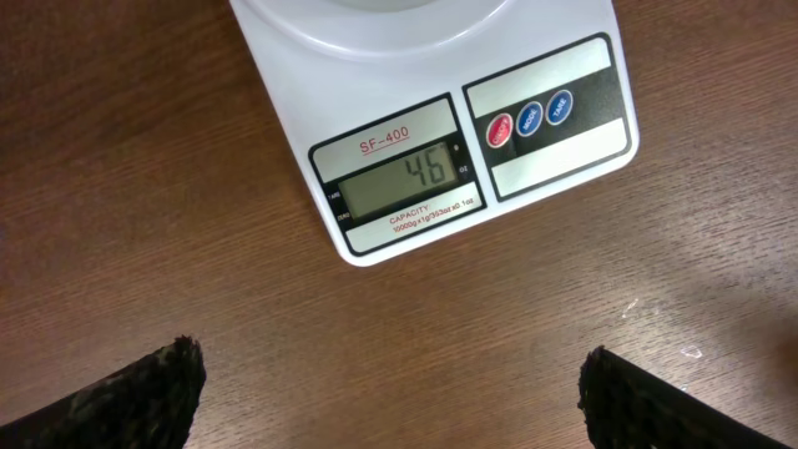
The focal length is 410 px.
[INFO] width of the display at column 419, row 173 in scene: 2 cm.
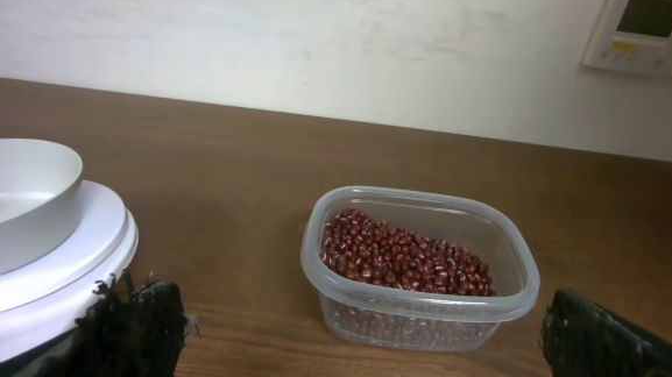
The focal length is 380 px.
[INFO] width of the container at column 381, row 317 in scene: 15 cm.
